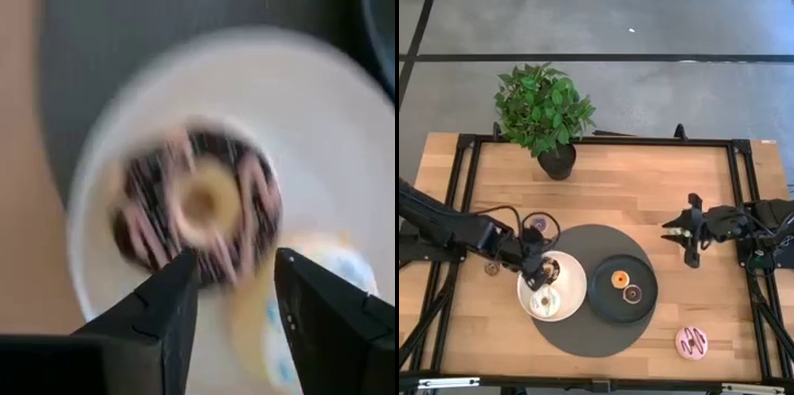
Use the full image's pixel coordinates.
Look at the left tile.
How far does the TCP still need to travel forward to reach the level of the chocolate donut near [195, 209]? About 4.9 cm
distance left right from fingers to the chocolate donut near [195, 209]? Left by 0.9 cm
